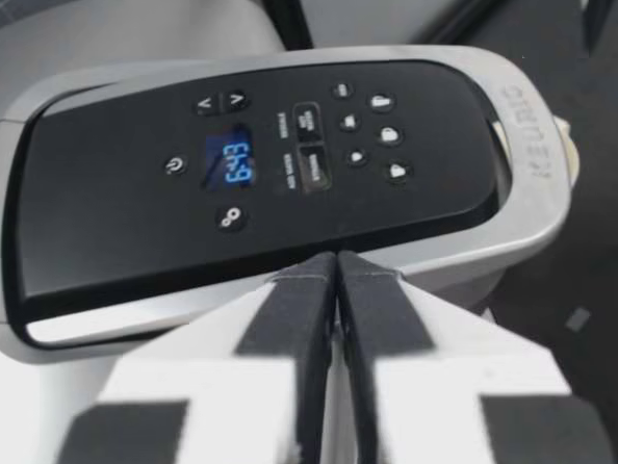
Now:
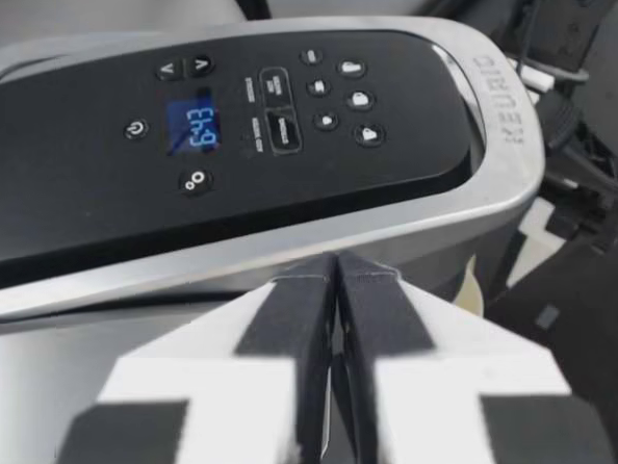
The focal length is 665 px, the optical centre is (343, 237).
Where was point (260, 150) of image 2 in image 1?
[292, 187]
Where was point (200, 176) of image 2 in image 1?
[235, 212]
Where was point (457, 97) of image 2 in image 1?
[485, 130]
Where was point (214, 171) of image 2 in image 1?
[249, 207]
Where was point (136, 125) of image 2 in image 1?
[175, 161]
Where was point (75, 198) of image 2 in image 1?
[119, 232]
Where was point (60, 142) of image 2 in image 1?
[105, 175]
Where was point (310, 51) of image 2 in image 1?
[341, 85]
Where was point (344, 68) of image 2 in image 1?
[374, 102]
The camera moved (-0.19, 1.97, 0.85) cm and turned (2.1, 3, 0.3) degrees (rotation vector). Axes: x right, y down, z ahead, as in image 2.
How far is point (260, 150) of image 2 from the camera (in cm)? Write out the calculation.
Match in image 1: (292, 187)
Lens distortion: small
Corrected for the turn = (292, 187) rotated by (-2.1, -3, -0.3) degrees = (257, 212)
Shift in y = 212 - 150 = 62 px
Pixels from centre = 212 - 237 = -25 px
Depth = (focal length * move down - pixels from centre * move ahead) / shift = (665 * 1.97 - (-25) * 0.85) / 62 = (1310.05 - (-21.25)) / 62 = 1331.3 / 62 = 21.5 cm
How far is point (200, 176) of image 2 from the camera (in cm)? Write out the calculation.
Match in image 1: (235, 212)
Lens distortion: small
Corrected for the turn = (235, 212) rotated by (-2.1, -3, -0.3) degrees = (199, 237)
Shift in y = 237 - 176 = 61 px
Pixels from centre = 237 - 237 = 0 px
Depth = (focal length * move down - pixels from centre * move ahead) / shift = (665 * 1.97 - 0 * 0.85) / 61 = (1310.05 - 0) / 61 = 1310.05 / 61 = 21.5 cm
